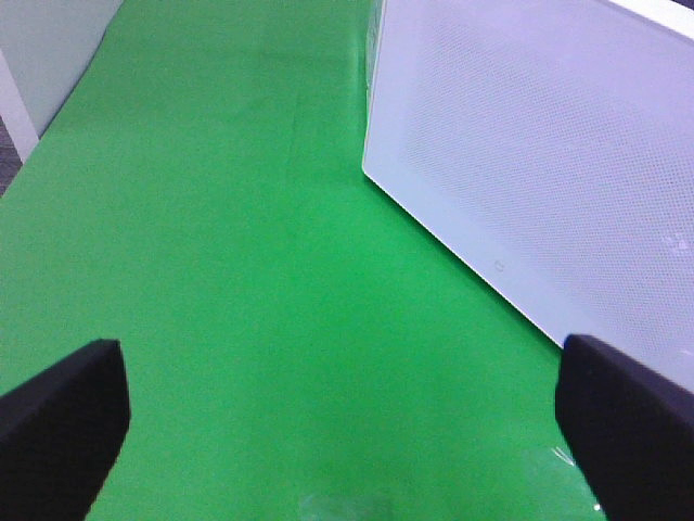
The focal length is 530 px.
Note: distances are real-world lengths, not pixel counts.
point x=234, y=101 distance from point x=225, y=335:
32 cm
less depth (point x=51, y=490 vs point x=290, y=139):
point x=51, y=490
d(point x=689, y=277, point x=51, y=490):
34 cm
